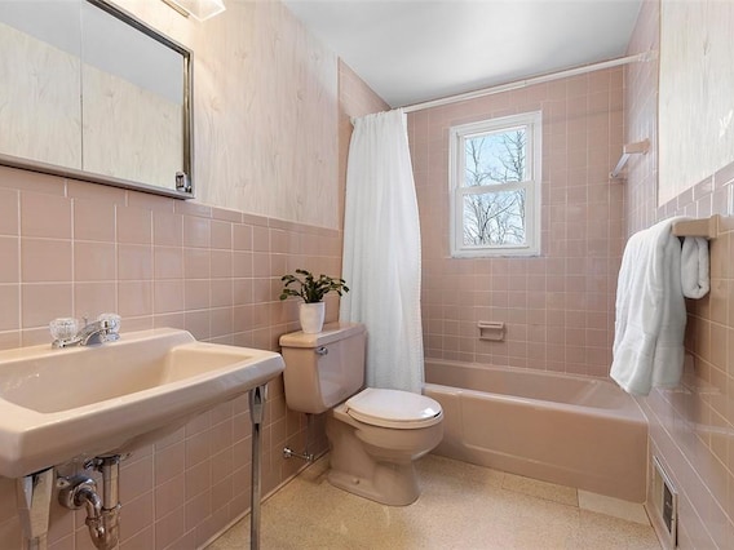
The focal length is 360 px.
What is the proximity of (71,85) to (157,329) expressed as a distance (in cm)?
74

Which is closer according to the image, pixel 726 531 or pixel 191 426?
pixel 726 531

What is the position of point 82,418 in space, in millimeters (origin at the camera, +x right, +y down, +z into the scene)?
(-455, 230, 555)

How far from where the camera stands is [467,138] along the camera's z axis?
9.12ft

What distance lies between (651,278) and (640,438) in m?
1.03

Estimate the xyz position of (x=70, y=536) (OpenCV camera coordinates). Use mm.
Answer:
(-819, 721, 958)

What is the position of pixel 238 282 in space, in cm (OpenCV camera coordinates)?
(-54, 3, 148)

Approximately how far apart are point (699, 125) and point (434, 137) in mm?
1820

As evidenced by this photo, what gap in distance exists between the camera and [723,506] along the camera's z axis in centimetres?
96

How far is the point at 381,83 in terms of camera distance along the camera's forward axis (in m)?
2.54

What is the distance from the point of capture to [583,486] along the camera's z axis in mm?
1774

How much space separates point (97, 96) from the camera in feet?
3.36

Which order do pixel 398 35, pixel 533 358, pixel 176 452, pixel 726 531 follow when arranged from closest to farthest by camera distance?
pixel 726 531
pixel 176 452
pixel 398 35
pixel 533 358

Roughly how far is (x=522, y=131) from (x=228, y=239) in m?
2.22

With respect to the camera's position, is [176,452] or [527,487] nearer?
[176,452]

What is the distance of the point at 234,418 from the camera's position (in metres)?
1.46

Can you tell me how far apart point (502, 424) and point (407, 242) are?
1.09m

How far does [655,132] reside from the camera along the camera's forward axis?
1663mm

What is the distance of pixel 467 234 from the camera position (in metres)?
2.78

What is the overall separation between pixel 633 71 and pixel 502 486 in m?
2.34

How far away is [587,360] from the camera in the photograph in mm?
2411

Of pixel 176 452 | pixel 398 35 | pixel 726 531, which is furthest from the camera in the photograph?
pixel 398 35
